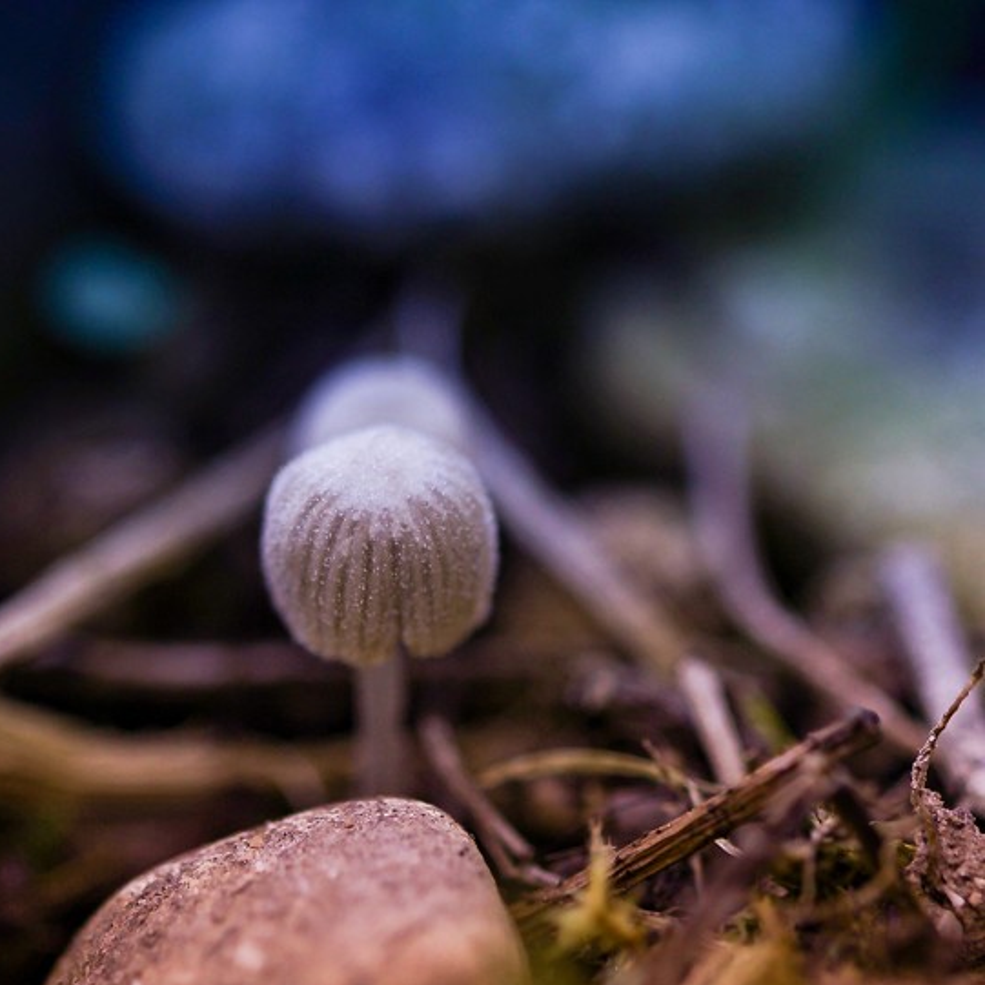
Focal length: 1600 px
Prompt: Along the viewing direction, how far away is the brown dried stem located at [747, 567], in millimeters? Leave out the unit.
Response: 82

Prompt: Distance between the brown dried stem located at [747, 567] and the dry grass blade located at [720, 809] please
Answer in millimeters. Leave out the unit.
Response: 30

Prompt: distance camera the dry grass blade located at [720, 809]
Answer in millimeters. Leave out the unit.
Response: 53

